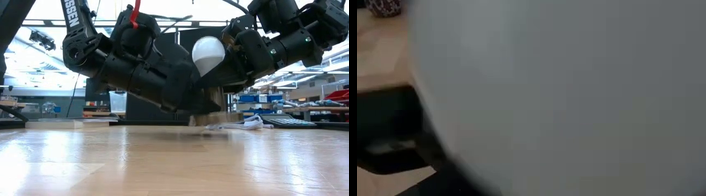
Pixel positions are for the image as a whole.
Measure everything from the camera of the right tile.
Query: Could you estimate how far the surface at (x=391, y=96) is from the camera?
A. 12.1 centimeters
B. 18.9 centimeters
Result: A. 12.1 centimeters
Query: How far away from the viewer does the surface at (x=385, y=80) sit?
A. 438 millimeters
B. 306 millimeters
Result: B. 306 millimeters
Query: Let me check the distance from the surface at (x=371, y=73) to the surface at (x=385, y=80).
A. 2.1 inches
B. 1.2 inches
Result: B. 1.2 inches
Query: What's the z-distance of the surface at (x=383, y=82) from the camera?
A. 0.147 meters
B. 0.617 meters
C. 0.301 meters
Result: C. 0.301 meters
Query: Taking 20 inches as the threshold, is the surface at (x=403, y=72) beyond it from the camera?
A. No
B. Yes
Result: A. No
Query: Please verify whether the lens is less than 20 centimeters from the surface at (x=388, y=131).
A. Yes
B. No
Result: A. Yes
